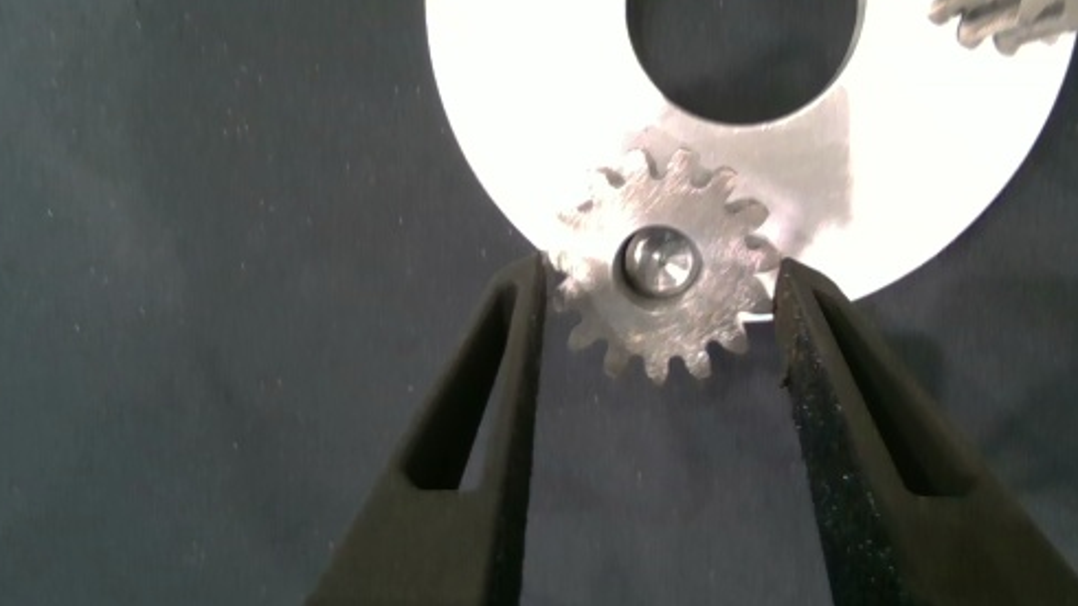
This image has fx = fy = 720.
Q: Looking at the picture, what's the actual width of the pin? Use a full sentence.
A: The real width of the pin is roughly 1.4 cm.
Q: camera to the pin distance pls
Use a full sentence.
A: From where the picture was taken, the pin is about 12.5 cm away.
